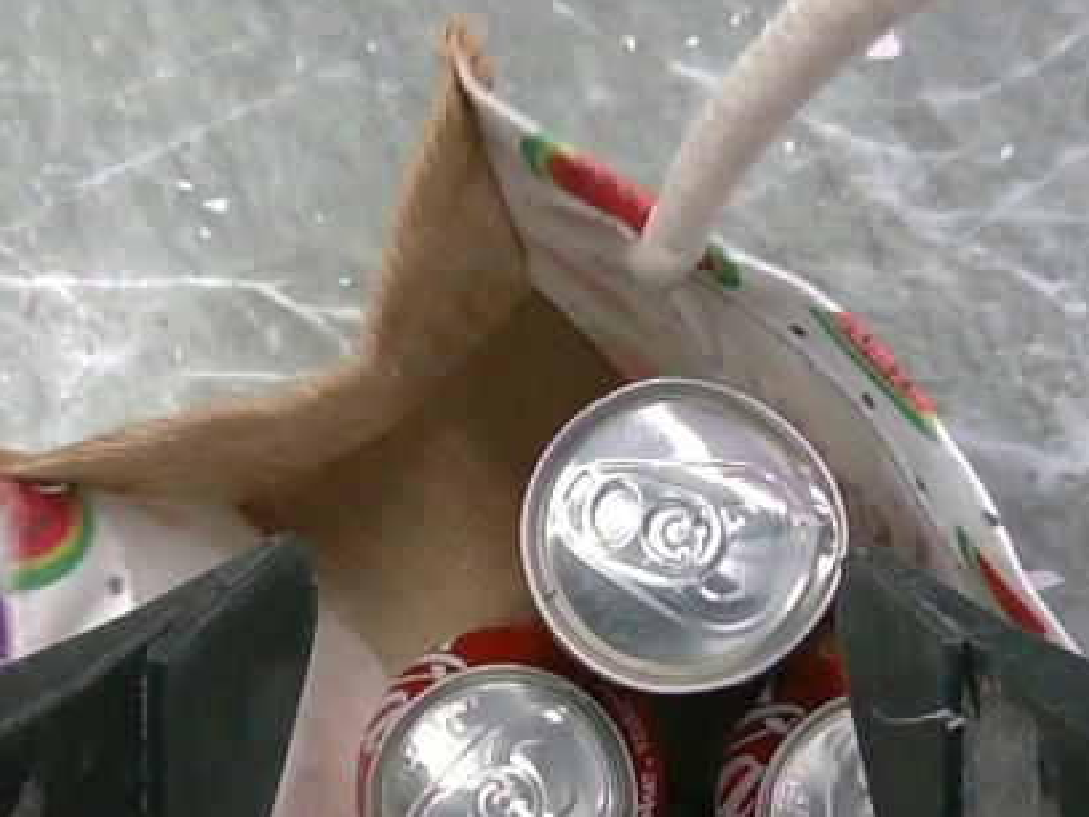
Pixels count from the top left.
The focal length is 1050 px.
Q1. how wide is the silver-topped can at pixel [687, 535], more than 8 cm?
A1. no

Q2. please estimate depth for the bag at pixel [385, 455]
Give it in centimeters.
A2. Approximately 32.4 cm.

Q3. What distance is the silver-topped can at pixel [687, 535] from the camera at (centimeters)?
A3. Looks like 17.9 cm.

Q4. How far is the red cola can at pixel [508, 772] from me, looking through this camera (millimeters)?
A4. About 205 mm from the camera.

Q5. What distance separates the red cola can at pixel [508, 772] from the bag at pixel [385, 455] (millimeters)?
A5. About 142 mm, straight-line.

